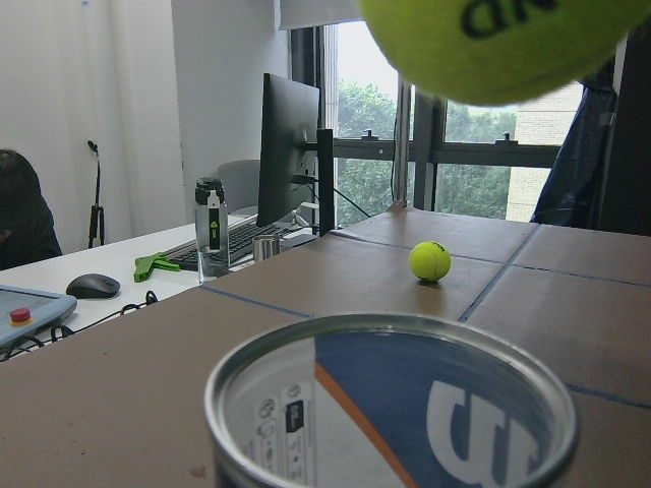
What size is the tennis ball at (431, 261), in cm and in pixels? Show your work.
Physical span ≈ 6.5 cm
Opposite edges: (409, 261), (450, 261)
Span in pixels = 450 − 409 = 41 px
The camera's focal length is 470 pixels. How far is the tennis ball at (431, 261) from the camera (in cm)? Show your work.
Distance = focal length × physical span ÷ span in pixels = 470 × 6.5 ÷ 41 = 74.5 cm
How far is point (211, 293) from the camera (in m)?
0.735
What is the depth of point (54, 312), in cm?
83.8
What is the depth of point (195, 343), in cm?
57.2
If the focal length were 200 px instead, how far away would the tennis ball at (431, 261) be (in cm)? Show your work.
Distance = focal length × physical span ÷ span in pixels = 200 × 6.5 ÷ 41 = 31.7 cm
